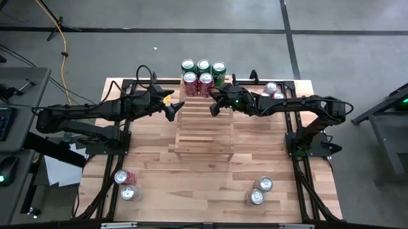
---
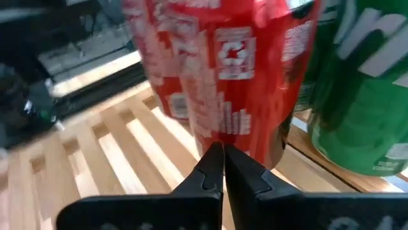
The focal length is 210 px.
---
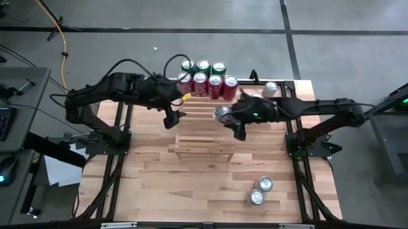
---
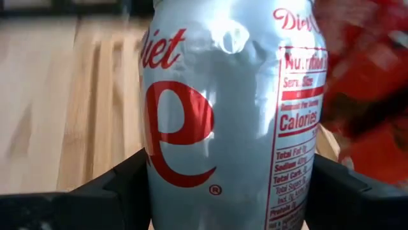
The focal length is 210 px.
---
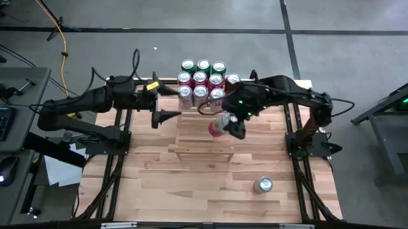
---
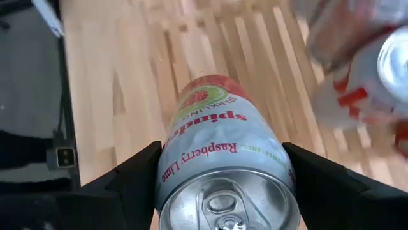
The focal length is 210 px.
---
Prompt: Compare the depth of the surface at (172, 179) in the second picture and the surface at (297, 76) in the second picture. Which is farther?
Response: the surface at (172, 179) in the second picture

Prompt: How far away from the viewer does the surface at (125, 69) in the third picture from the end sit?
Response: 24.3cm

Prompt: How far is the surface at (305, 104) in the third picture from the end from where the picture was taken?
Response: 6.6cm

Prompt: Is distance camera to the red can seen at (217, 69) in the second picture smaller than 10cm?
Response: yes

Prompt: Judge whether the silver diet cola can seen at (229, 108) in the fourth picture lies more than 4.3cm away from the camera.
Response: yes

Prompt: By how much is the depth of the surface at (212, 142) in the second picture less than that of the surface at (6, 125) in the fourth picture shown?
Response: 25.1cm

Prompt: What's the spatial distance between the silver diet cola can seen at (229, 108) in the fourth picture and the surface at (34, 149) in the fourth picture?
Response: 42.2cm

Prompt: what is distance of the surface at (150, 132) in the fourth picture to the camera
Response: 7.0cm

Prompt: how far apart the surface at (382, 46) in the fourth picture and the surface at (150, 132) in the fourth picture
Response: 17.1cm

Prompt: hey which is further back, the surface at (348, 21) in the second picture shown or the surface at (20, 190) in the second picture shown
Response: the surface at (20, 190) in the second picture shown

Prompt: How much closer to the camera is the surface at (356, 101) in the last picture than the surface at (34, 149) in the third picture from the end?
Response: 18.2cm

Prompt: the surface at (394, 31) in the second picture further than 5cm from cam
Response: yes

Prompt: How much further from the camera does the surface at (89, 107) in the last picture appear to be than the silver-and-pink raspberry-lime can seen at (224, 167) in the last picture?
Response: 42.0cm

